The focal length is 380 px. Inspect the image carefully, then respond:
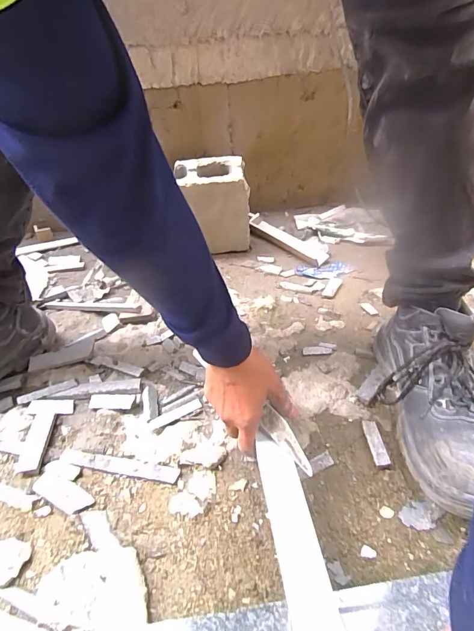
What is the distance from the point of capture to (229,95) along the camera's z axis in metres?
0.928

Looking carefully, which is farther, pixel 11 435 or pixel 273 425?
pixel 11 435

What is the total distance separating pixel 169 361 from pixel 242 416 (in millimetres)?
227

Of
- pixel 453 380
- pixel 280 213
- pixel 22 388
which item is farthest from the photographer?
pixel 280 213

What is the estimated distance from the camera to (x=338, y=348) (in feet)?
2.052

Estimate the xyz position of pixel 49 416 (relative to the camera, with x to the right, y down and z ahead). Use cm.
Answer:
(-26.3, 14.1, 52.9)

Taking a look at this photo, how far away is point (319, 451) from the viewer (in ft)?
1.586

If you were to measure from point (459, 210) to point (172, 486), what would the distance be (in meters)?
0.447

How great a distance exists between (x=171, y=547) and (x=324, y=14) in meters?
1.048

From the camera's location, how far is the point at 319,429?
50.5 centimetres

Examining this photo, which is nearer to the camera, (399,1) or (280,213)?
(399,1)

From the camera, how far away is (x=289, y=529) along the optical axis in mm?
364

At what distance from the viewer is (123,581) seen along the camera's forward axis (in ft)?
1.203

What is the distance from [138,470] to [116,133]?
1.274 feet

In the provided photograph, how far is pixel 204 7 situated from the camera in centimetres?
82.5

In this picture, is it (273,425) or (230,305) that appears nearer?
(230,305)

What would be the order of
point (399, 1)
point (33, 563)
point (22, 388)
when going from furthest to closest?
point (22, 388), point (33, 563), point (399, 1)

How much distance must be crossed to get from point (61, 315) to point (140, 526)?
1.518 feet

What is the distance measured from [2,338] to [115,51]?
0.473 meters

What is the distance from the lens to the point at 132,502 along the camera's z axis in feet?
1.450

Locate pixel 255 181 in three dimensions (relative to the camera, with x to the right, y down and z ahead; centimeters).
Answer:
(5.3, -37.4, 105.1)

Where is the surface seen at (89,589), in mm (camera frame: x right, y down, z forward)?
(-138, 256, 352)

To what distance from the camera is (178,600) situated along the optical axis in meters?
0.365
